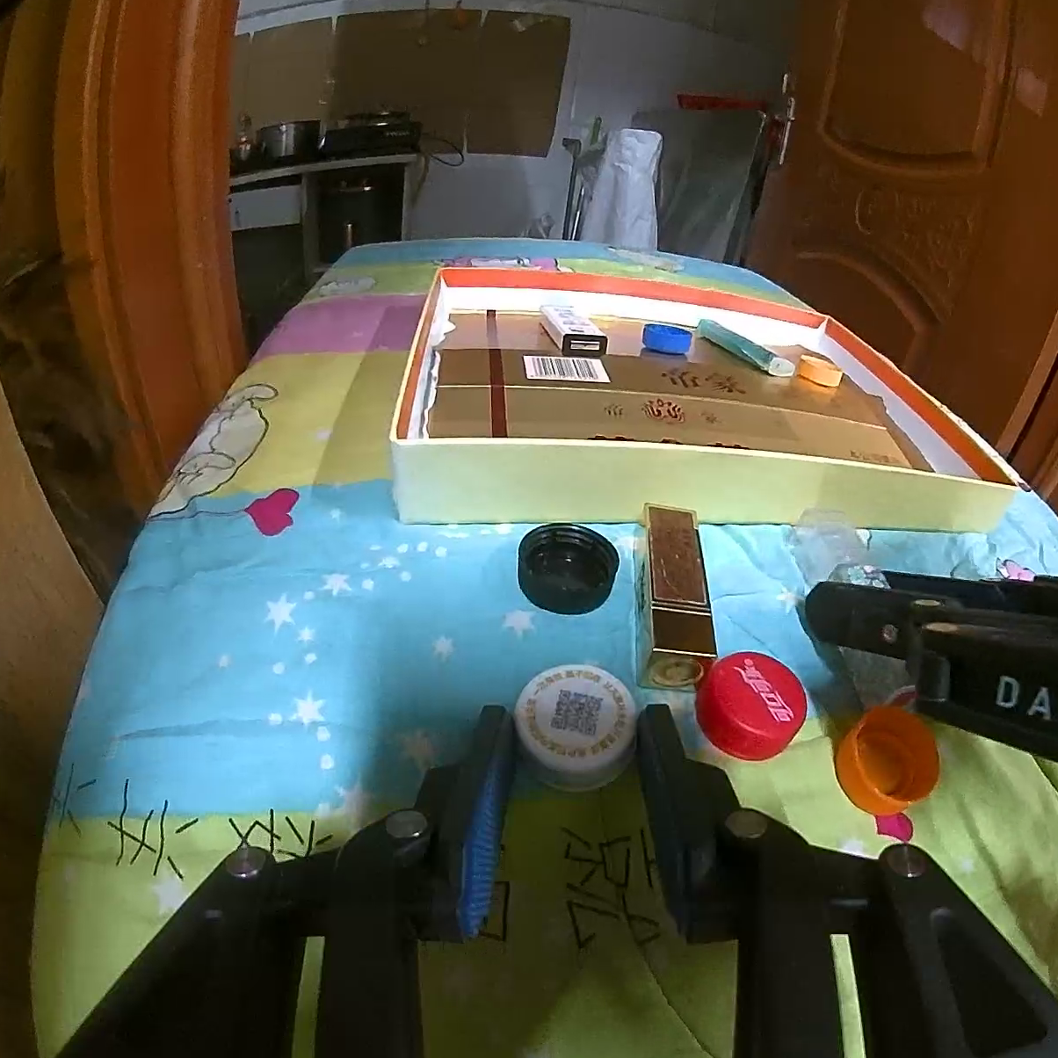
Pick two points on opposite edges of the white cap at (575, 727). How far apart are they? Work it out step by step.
Physical size ≈ 3.0 cm
Edge pixels: (575, 664), (575, 790)
Size in pixels = 790 - 664 = 126 px
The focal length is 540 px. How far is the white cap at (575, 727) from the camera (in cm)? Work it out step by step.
Depth = focal length × physical size / size in pixels = 540 × 3.0 / 126 = 12.9 cm
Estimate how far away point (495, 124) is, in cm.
149.6
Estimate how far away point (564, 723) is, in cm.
12.1
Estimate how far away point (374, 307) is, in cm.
33.1
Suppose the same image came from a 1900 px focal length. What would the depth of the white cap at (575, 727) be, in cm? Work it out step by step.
Depth = focal length × physical size / size in pixels = 1900 × 3.0 / 126 = 45.2 cm
